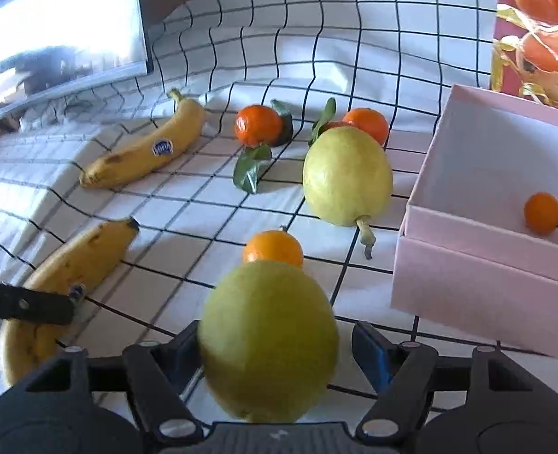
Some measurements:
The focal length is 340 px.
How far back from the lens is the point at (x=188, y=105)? It's about 359 mm away.
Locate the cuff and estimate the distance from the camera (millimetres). This image doesn't seem to have a cuff in it.
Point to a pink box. (x=505, y=299)
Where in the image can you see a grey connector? I can't spot any grey connector.
